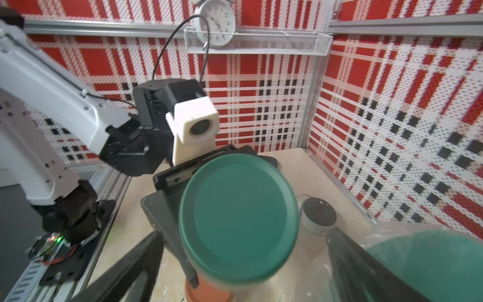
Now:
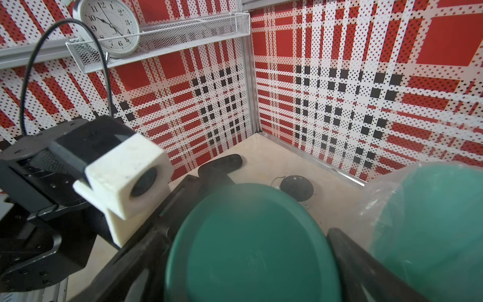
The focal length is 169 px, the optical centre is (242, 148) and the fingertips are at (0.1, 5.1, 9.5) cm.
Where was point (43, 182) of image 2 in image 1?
[155, 109]
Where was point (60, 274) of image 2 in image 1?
[139, 170]
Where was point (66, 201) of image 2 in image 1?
[159, 126]
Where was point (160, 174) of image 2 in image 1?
[210, 127]
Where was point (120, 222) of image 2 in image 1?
[179, 145]
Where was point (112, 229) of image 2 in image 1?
[174, 150]
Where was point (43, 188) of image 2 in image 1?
[153, 112]
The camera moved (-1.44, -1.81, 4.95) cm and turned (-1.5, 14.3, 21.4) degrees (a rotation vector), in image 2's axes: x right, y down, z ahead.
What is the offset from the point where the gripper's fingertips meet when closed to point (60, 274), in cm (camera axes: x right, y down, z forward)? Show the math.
Same point in image 1: (139, 170)
Lens distortion: small, but non-square pixels can throw off triangulation
Estimated depth ≈ 16.3 cm
Right of the camera ≈ -17.6 cm
Down from the camera ≈ 11.3 cm
From the fingertips = (right, down, depth) - fingertips = (-17.6, 11.3, 16.3) - (0.1, 5.1, 9.5) = (-17.7, 6.2, 6.8) cm
Between the fingers? no
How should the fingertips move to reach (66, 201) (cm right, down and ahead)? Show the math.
Same point in image 1: (159, 126)
Lens distortion: small, but non-square pixels can throw off triangulation
Estimated depth ≈ 14.5 cm
Right of the camera ≈ -15.2 cm
Down from the camera ≈ 4.3 cm
From the fingertips = (right, down, depth) - fingertips = (-15.2, 4.3, 14.5) - (0.1, 5.1, 9.5) = (-15.3, -0.8, 5.0) cm
Between the fingers? no
